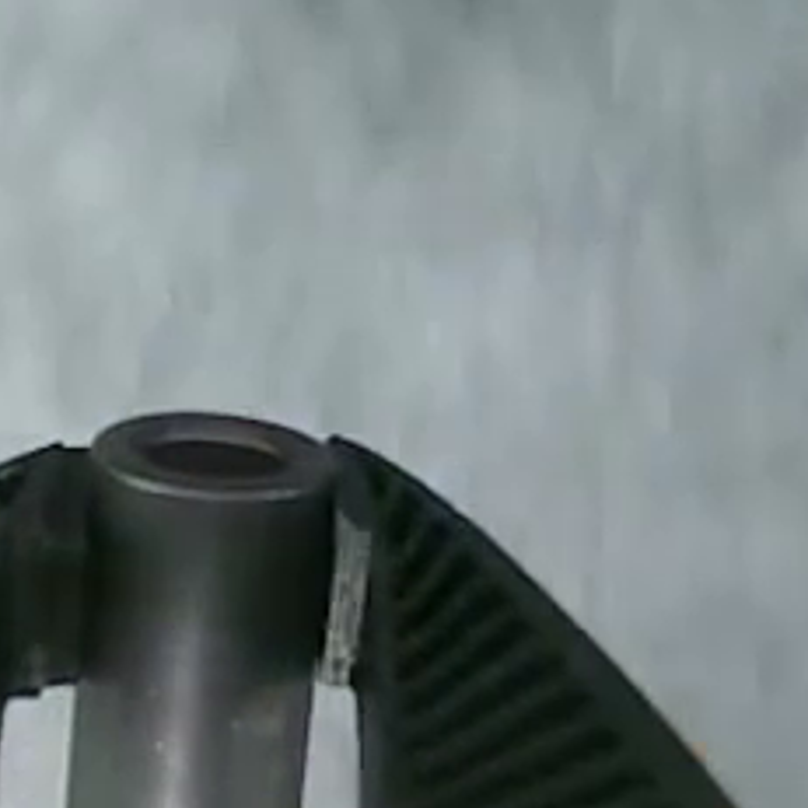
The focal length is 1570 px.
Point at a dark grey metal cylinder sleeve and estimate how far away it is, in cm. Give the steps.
Position in the image: (194, 659)
Endpoints: (81, 669), (311, 685)
Size in pixels = sqrt((311 - 81)^2 + (685 - 669)^2) = 231 px
Physical size: about 1.8 cm
Distance from the camera = focal length * physical size / size in pixels = 1570 * 1.8 / 231 = 12.2 cm
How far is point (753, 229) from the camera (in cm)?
17.2
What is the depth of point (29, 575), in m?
0.115
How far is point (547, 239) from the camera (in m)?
0.173
